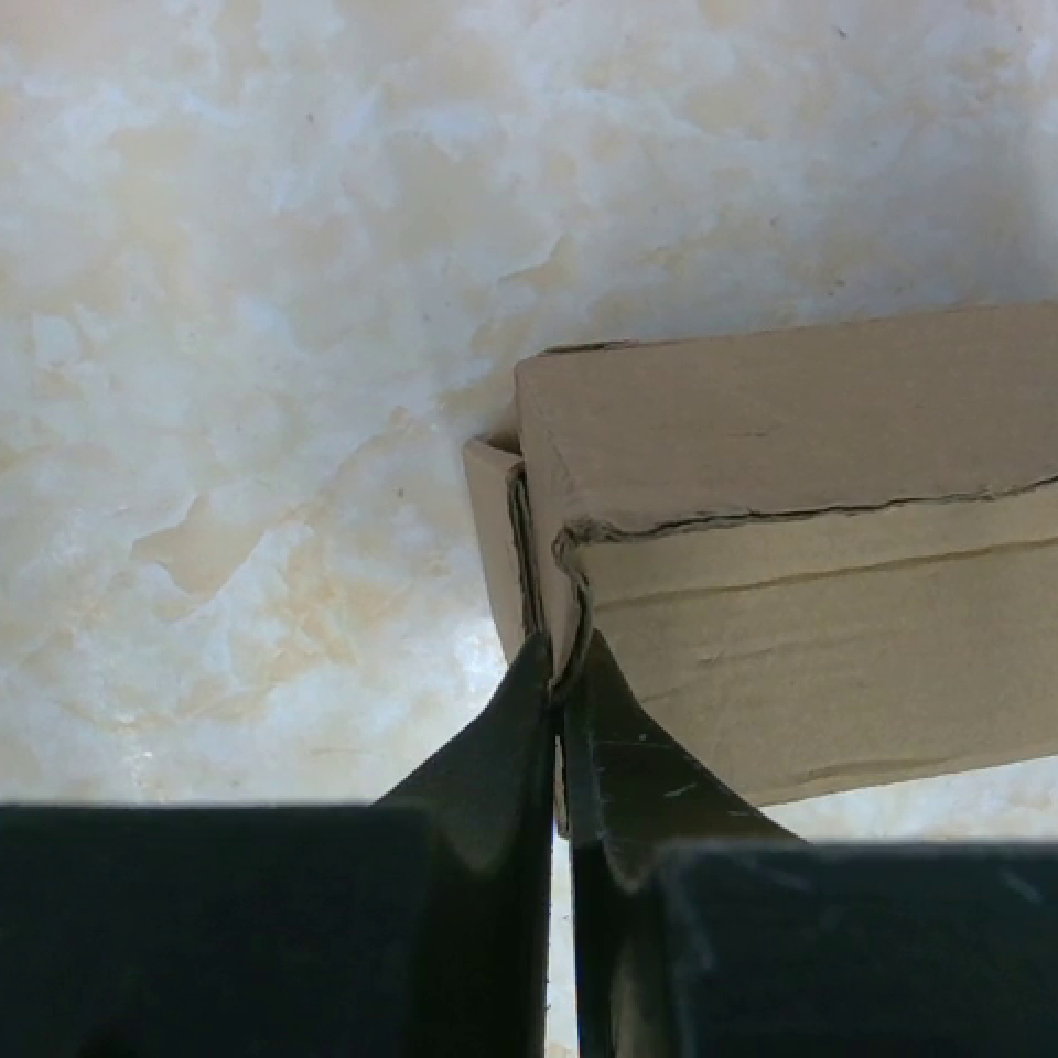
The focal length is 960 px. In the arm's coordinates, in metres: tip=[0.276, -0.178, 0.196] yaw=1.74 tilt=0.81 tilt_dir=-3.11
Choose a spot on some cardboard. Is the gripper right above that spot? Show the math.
Cardboard: pixel (951, 541)
Spot straight below the gripper: (494, 547)
Offset right in the image ≈ 0.064 m
Offset up in the image ≈ 0.017 m
Image right, in the arm's axes = (cos(yaw), sin(yaw)) = (cos(1.74), sin(1.74)) = (-0.168, 0.986)
Image up, in the arm's axes = (-sin(yaw), cos(yaw)) = (-0.986, -0.168)
Move = offset right * image right + offset up * image up = 0.064 * (-0.168, 0.986) + 0.017 * (-0.986, -0.168) = (-0.028, 0.060) m
New position = tip + move = (0.276, -0.178) + (-0.028, 0.060) = (0.248, -0.118) m
Distance to move = sqrt((-0.028)^2 + 0.060^2) = 0.066 m
Lined up (within 0.02 m)? 0.066 >= 0.02, so no
